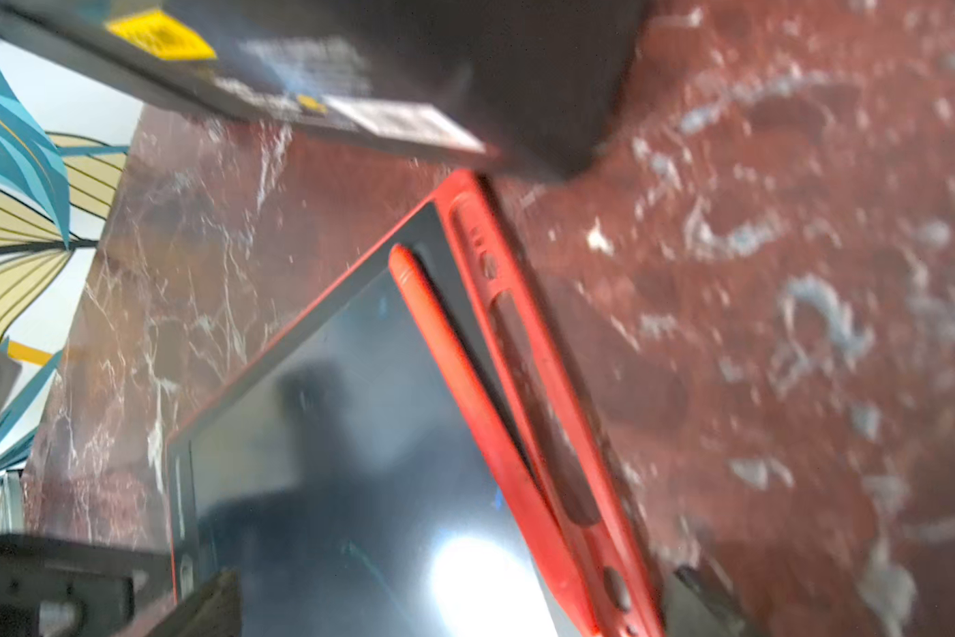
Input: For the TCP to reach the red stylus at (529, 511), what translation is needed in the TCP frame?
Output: right: 0.019 m, then up: 0.000 m, then forward: 0.020 m
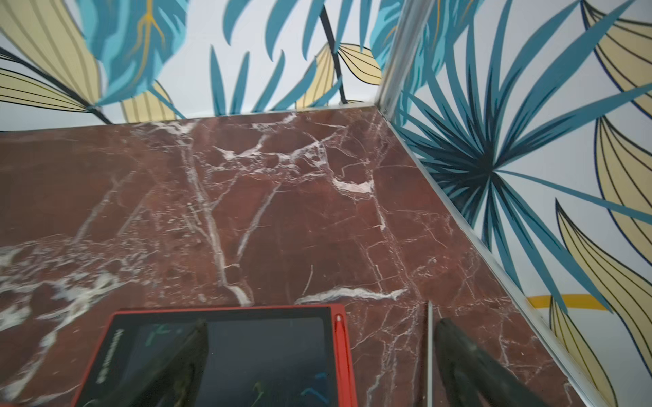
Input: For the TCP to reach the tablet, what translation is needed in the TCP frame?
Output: left: 0.041 m, then down: 0.129 m, then forward: 0.067 m
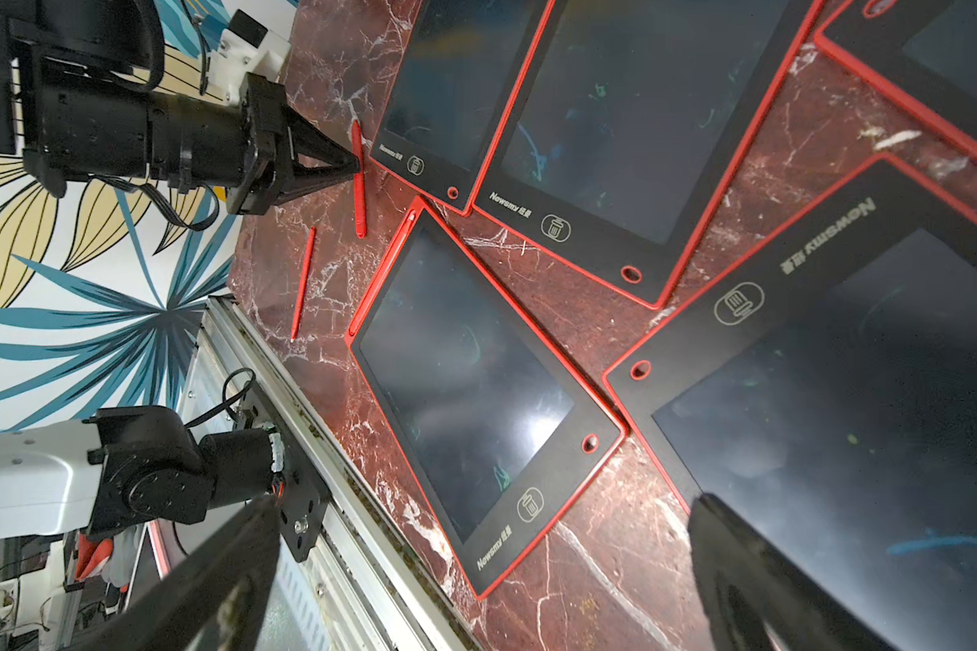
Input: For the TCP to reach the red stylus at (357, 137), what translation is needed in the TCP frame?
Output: left: 0.123 m, then up: 0.022 m, then forward: 0.355 m
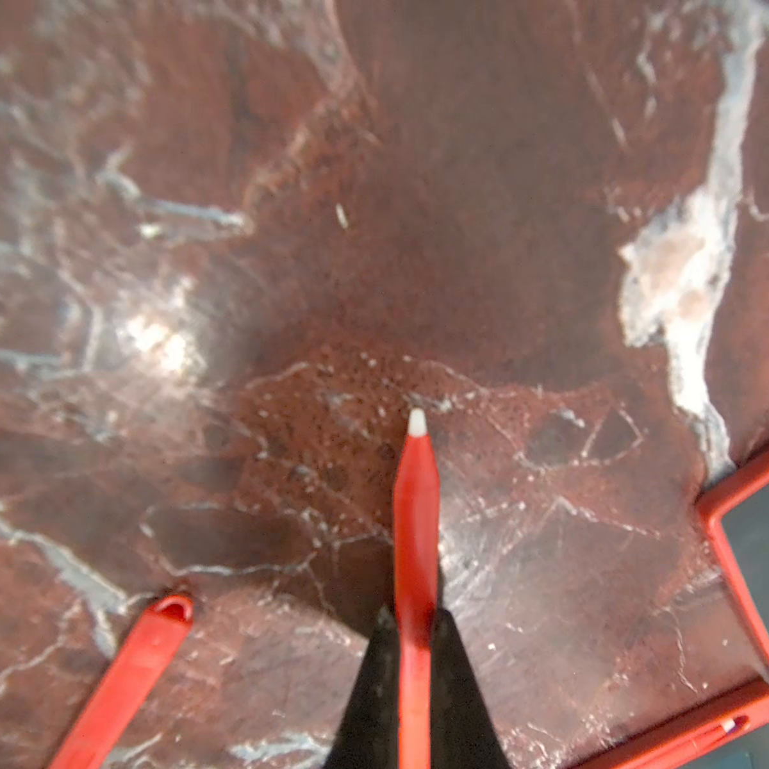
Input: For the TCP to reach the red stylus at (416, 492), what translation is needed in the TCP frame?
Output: right: 0.001 m, then up: 0.035 m, then back: 0.000 m
